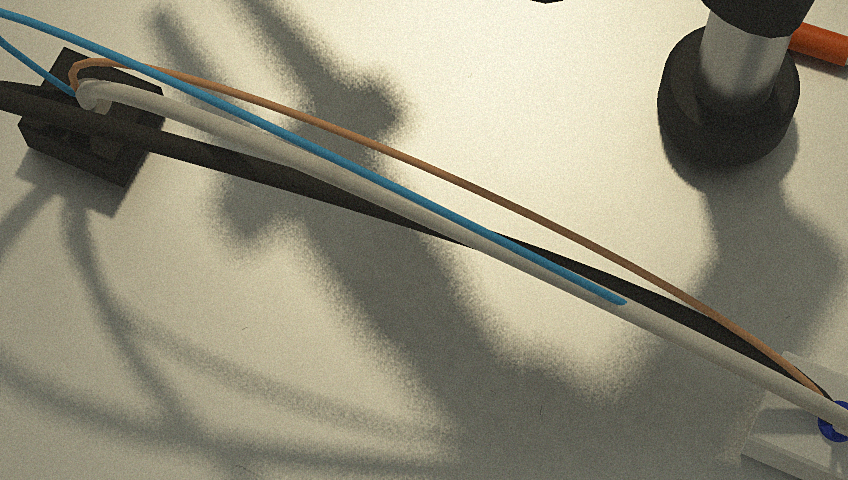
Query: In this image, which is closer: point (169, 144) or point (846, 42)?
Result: point (169, 144)
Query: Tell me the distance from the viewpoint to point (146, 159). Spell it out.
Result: one hundred two centimetres
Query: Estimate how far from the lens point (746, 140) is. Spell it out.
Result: ninety-nine centimetres
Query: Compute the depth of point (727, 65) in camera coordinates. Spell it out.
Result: ninety-five centimetres
